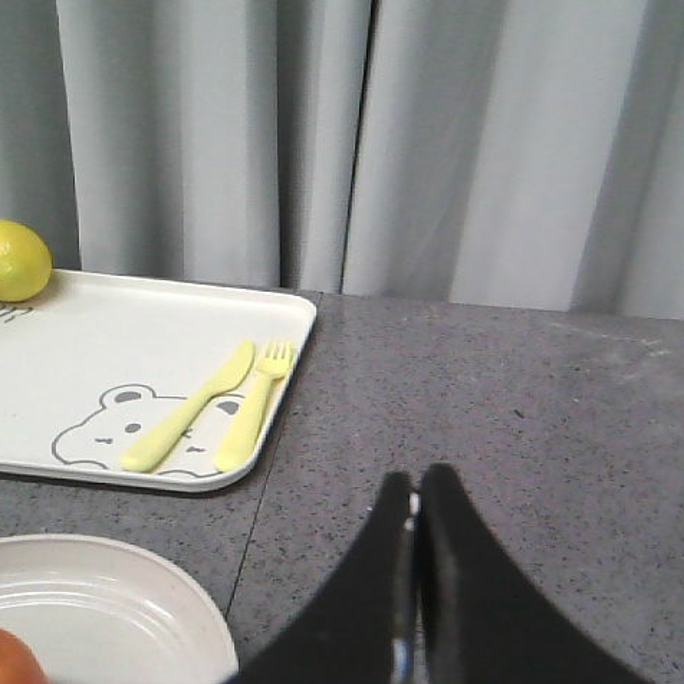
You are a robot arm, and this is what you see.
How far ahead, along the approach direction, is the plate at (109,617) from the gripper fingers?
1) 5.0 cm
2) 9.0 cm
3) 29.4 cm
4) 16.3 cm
4
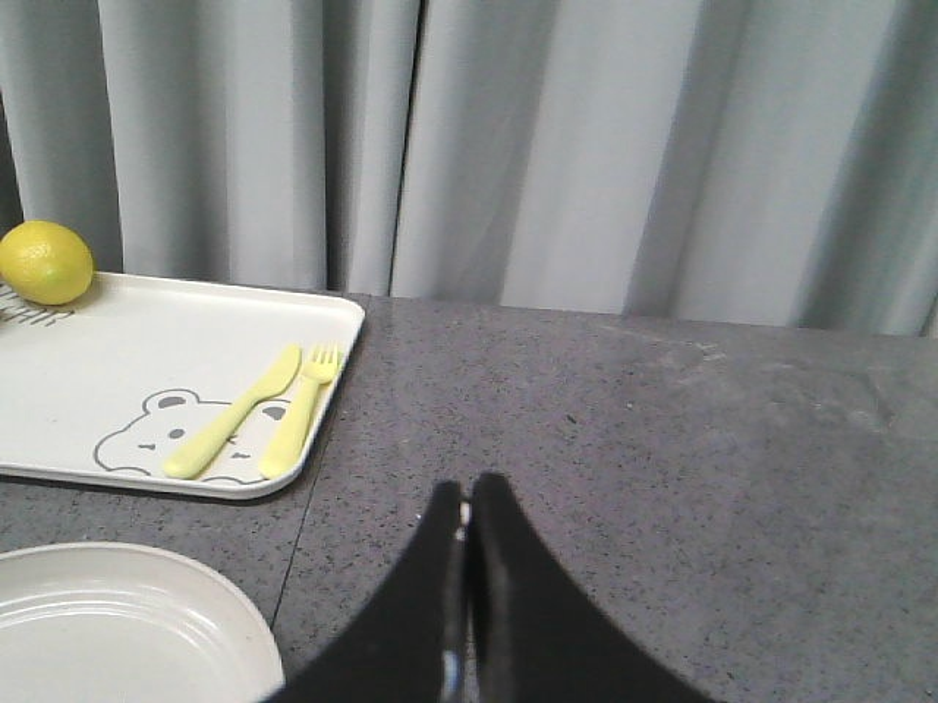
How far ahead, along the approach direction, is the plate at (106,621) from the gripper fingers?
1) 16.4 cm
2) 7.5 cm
1
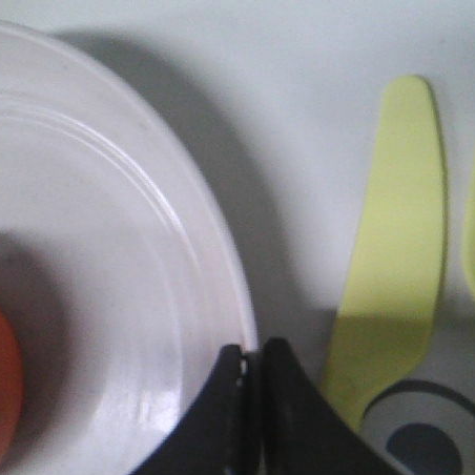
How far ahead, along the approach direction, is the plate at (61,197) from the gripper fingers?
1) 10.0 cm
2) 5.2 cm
2
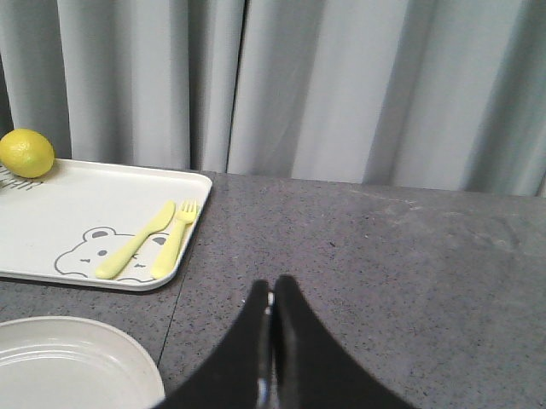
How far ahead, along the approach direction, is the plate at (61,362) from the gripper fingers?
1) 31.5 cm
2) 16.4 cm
2
